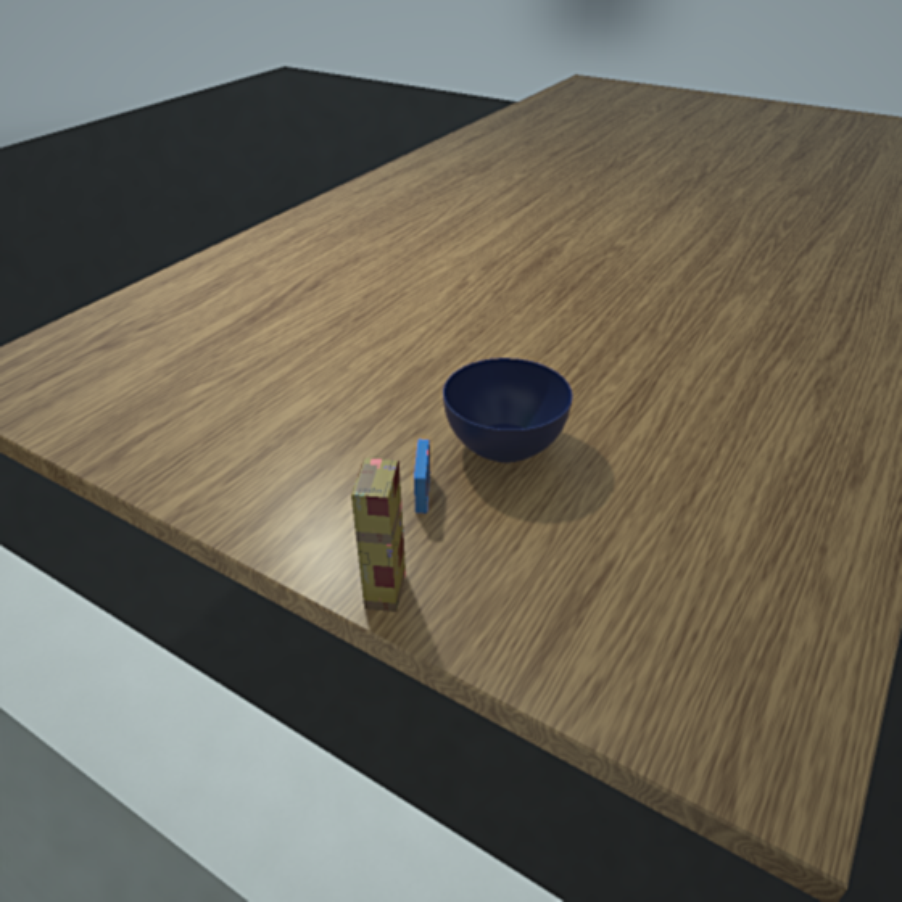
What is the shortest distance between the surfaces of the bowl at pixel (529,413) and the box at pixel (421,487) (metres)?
roughly 0.027 m
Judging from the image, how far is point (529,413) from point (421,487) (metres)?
roughly 0.176 m
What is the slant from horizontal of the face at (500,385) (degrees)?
roughly 68°
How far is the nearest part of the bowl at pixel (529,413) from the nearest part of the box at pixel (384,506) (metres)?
roughly 0.136 m
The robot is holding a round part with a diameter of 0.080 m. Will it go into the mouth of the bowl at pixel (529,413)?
yes
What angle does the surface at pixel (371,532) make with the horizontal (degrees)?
roughly 90°
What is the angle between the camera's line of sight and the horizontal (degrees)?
roughly 38°
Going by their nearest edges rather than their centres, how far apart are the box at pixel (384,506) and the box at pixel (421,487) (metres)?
roughly 0.073 m
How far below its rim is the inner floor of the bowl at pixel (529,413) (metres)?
roughly 0.062 m
